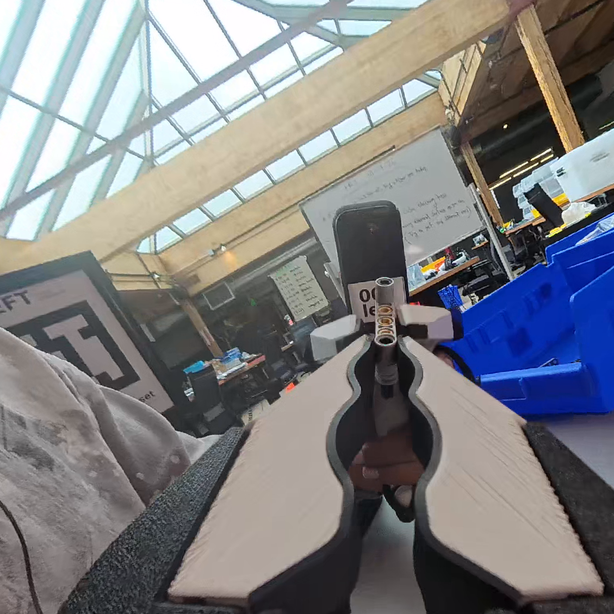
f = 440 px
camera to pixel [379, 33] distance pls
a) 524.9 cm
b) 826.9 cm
a) 524.9 cm
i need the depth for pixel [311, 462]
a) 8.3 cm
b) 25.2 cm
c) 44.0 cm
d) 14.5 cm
a) 8.3 cm
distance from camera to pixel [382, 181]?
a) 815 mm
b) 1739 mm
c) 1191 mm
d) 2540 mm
d) 2540 mm
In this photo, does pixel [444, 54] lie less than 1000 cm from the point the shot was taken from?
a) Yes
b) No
a) Yes
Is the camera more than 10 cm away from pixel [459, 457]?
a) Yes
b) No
b) No
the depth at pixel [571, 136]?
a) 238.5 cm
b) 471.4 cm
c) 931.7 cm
b) 471.4 cm
